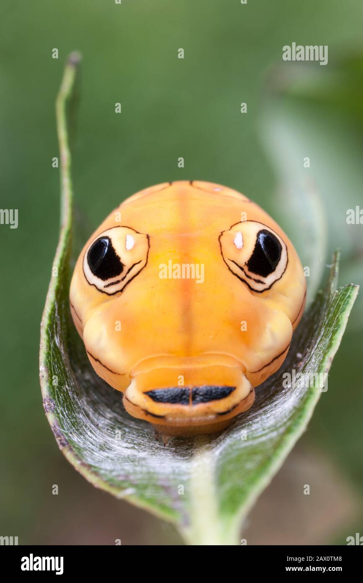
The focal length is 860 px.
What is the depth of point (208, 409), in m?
0.04
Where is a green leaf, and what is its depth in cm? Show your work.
Location: (179, 465)
Opposite edges: (50, 294), (263, 486)
Size in pixels = sqrt((263 - 50)^2 + (486 - 294)^2) = 287 px
True size: about 1.2 cm
Distance from the camera = focal length * true size / size in pixels = 860 * 1.2 / 287 = 3.6 cm
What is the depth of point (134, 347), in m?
0.04
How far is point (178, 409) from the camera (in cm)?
3.6
